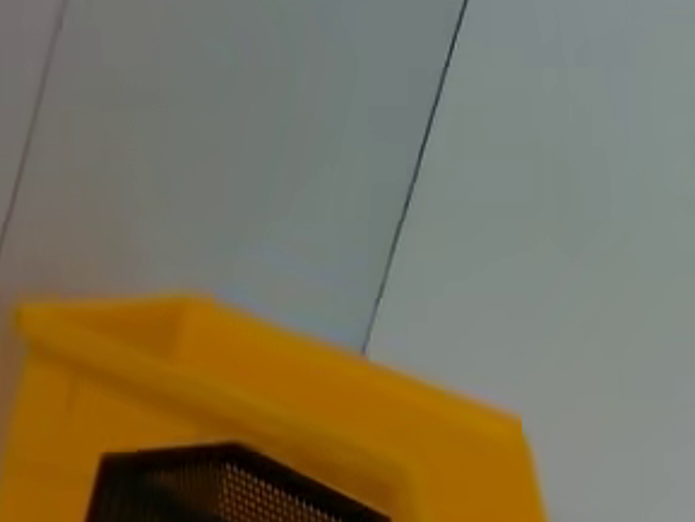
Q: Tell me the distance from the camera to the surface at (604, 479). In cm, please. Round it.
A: About 95 centimeters from the camera.
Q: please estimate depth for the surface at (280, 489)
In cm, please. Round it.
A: Roughly 52 centimeters.
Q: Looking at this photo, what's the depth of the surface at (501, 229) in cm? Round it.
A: Around 97 centimeters.
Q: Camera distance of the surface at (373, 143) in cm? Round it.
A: I'd say 92 centimeters.
